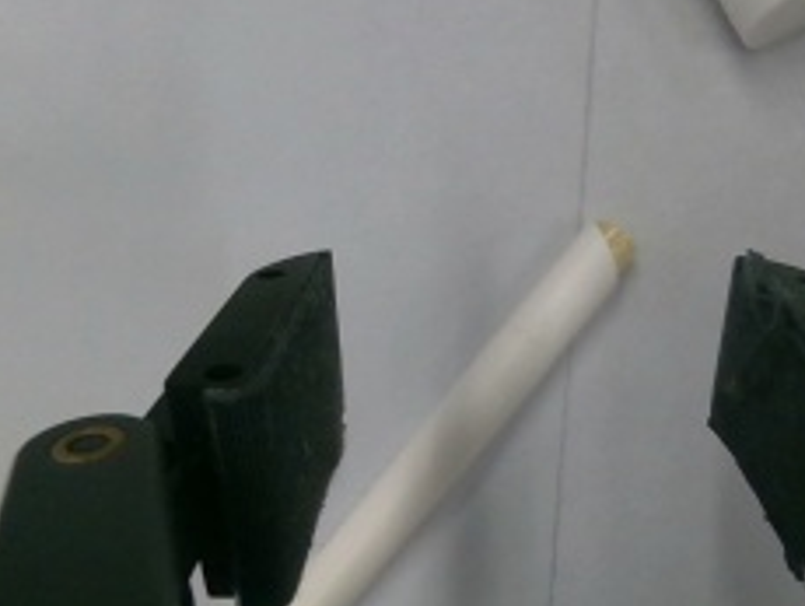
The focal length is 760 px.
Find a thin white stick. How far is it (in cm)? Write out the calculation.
Position in the image: (474, 387)
Opposite edges: (386, 467), (432, 505)
Span in pixels = sqrt((432 - 386)^2 + (505 - 467)^2) = 60 px
Actual span: about 1.2 cm
Depth = focal length * actual span / span in pixels = 760 * 1.2 / 60 = 15.2 cm
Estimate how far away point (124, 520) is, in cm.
6.6
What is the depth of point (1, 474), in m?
0.170
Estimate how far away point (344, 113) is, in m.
0.168
